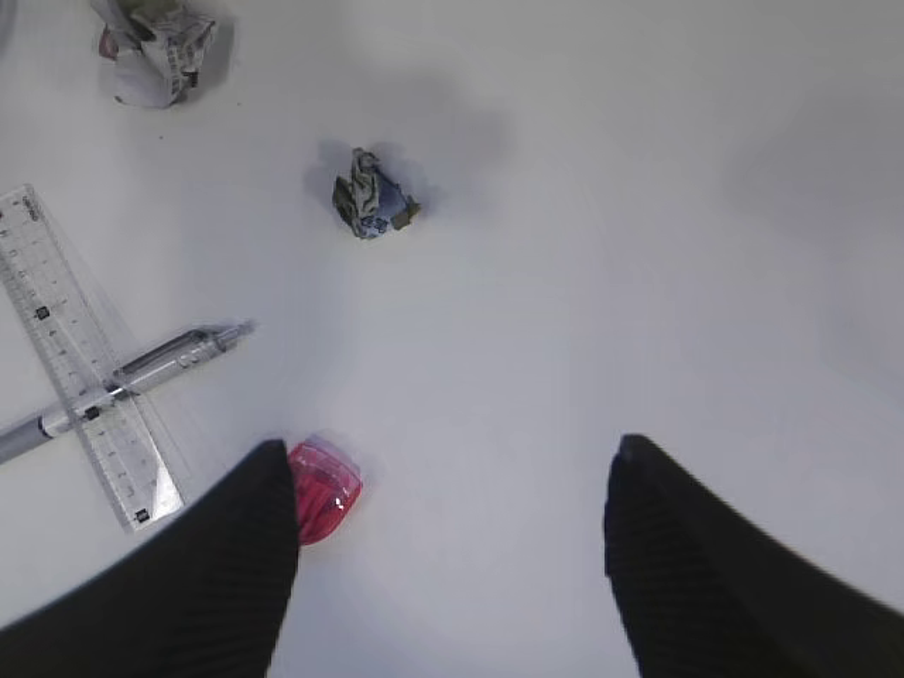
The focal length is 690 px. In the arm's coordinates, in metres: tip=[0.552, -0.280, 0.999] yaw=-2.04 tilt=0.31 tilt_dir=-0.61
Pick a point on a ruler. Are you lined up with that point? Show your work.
Ruler: at (54, 311)
Where the gripper would land: (420, 311)
Error right in the image ≈ -0.164 m
Error up in the image ≈ 0.001 m
Image right, in the arm's axes = (cos(yaw), sin(yaw)) = (cos(-2.04), sin(-2.04)) = (-0.452, -0.892)
Image up, in the arm's axes = (-sin(yaw), cos(yaw)) = (0.892, -0.452)
Move = error right × image right + error up × image up = -0.164 × (-0.452, -0.892) + 0.001 × (0.892, -0.452) = (0.075, 0.146) m
Target = tip + move = (0.552, -0.280) + (0.075, 0.146) = (0.627, -0.134) m
Length of the move = √(0.075² + 0.146²) = 0.164 m
Lined up (within 0.02 m)? 0.164 ≥ 0.02, so no
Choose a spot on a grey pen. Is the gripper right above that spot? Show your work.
Grey pen: at (202, 345)
Where the gripper would land: (420, 311)
Error right in the image ≈ -0.098 m
Error up in the image ≈ -0.014 m
Image right, in the arm's axes = (cos(yaw), sin(yaw)) = (cos(-2.04), sin(-2.04)) = (-0.452, -0.892)
Image up, in the arm's axes = (-sin(yaw), cos(yaw)) = (0.892, -0.452)
Move = error right × image right + error up × image up = -0.098 × (-0.452, -0.892) + (-0.014) × (0.892, -0.452) = (0.032, 0.094) m
Target = tip + move = (0.552, -0.280) + (0.032, 0.094) = (0.584, -0.186) m
Length of the move = √(0.032² + 0.094²) = 0.099 m
Lined up (within 0.02 m)? 0.099 ≥ 0.02, so no
